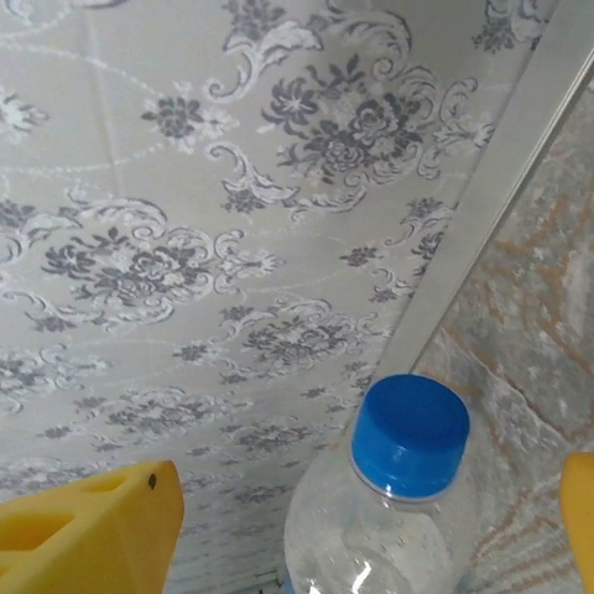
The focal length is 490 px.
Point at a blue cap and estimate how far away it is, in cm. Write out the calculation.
Location: (407, 439)
Endpoints: (395, 498), (425, 378)
Span in pixels = sqrt((425 - 395)^2 + (498 - 378)^2) = 124 px
Physical span: about 3.3 cm
Depth = focal length * physical span / span in pixels = 490 * 3.3 / 124 = 13.0 cm
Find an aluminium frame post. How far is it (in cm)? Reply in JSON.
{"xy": [512, 161], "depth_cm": 14.0}
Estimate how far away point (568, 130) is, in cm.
10.6
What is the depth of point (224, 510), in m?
0.411
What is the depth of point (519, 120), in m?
0.139
